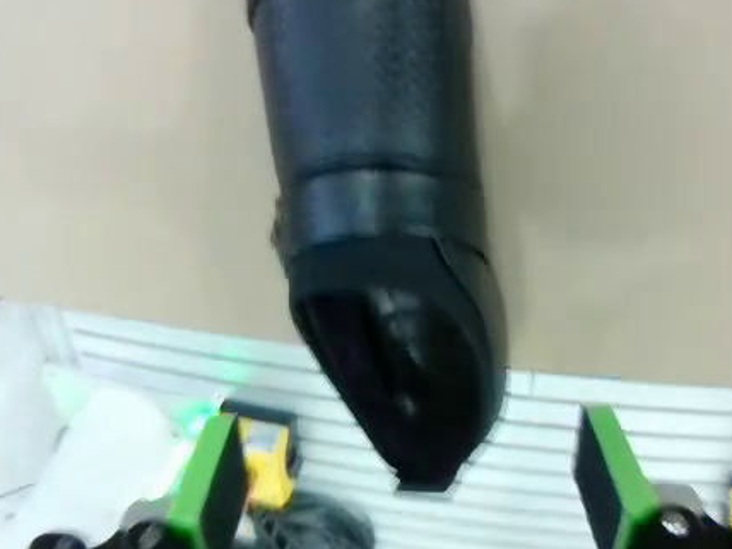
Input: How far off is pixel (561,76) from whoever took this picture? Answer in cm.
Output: It's roughly 23.4 cm from the lens.
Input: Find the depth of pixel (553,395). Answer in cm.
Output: About 49.5 cm from the camera.
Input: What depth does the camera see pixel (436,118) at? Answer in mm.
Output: Around 200 mm.
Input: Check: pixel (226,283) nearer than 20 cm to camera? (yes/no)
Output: no
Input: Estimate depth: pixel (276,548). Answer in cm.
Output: Its depth is about 66.5 cm.
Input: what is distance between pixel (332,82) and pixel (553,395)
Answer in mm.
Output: Close to 378 mm.
